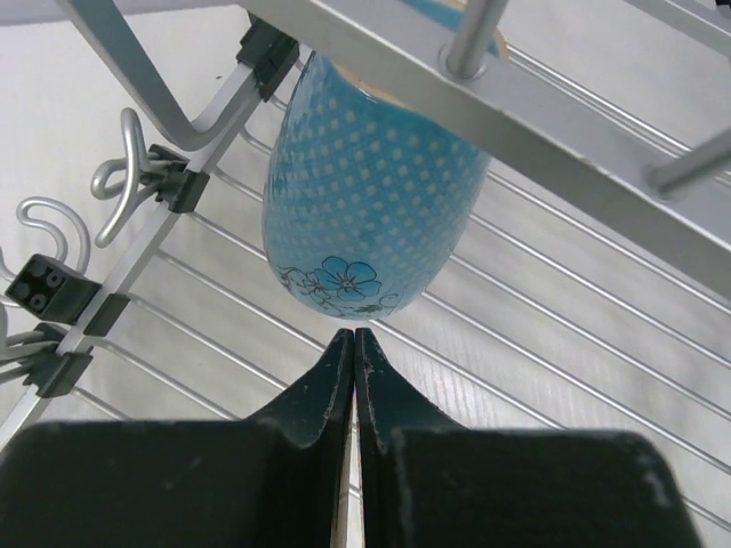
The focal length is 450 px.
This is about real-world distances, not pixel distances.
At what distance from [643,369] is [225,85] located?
257 millimetres

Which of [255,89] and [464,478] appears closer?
[464,478]

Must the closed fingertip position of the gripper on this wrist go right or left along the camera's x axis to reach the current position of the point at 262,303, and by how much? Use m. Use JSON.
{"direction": "left", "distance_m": 0.052}

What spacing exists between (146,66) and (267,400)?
0.167 m

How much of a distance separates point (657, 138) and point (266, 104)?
23.2 centimetres

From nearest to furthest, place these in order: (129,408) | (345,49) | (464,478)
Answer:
1. (464,478)
2. (345,49)
3. (129,408)

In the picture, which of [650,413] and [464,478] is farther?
[650,413]

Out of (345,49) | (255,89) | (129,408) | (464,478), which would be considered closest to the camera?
(464,478)

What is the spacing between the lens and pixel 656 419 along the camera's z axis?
244 millimetres

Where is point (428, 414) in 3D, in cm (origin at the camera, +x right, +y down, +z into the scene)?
(1.1, 2.4, 8.0)

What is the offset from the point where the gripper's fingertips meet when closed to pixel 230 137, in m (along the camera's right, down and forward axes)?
(-0.057, -0.083, 0.050)

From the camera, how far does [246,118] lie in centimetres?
20.3

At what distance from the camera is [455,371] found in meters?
0.242

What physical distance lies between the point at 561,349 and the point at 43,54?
1.110 feet

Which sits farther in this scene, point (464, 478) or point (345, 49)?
point (345, 49)

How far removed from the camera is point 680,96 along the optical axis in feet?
0.884

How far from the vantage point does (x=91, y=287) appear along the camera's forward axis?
17.6cm

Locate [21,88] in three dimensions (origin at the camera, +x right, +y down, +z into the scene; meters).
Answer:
(-0.195, -0.108, 0.251)

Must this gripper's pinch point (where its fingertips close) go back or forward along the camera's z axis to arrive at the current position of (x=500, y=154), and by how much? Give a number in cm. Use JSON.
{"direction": "back", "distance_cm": 8.8}

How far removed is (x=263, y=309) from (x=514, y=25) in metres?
0.226

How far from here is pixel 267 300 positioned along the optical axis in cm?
24.3

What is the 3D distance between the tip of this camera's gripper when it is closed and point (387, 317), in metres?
0.096

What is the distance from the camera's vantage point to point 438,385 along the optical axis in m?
0.241

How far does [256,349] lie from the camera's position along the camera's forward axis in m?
0.239

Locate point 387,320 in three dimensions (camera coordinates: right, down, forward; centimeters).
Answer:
(1.2, 2.3, 24.4)

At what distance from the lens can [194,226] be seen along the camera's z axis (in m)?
0.246

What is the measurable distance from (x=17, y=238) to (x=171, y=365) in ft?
0.364
